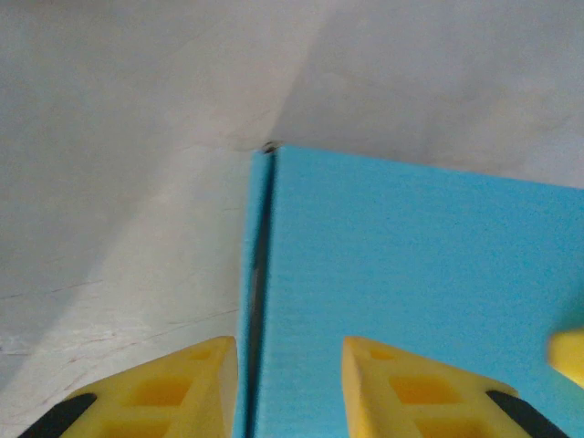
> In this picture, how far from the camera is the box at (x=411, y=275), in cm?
I'd say 14.7 cm.
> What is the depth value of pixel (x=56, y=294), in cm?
About 13.0 cm.
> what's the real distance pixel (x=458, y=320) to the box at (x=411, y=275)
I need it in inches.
1.3 in
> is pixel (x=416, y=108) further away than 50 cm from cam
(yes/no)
no
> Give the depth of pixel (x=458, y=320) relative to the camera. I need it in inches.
That's 6.1 in.
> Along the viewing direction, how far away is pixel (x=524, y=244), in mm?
Roughly 167 mm from the viewpoint.
